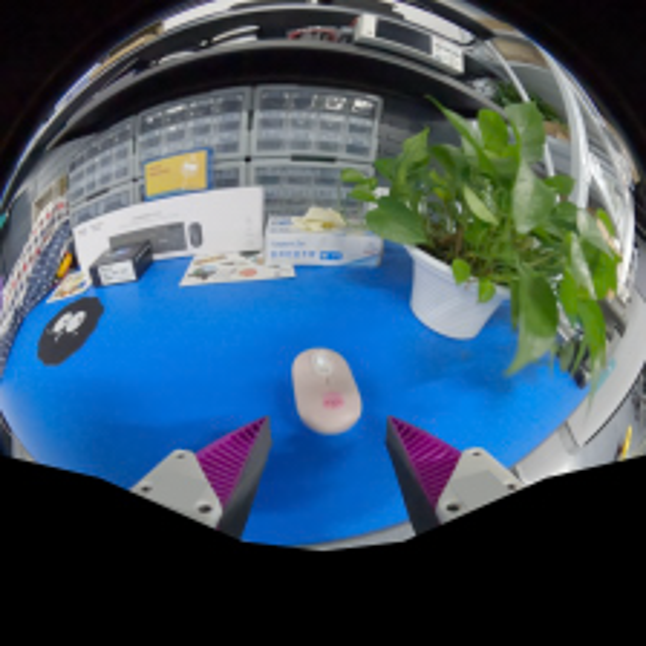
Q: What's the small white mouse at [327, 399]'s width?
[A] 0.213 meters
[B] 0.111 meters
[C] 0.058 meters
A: C
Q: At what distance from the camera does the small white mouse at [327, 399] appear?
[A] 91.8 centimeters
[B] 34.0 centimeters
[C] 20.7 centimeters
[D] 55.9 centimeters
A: C
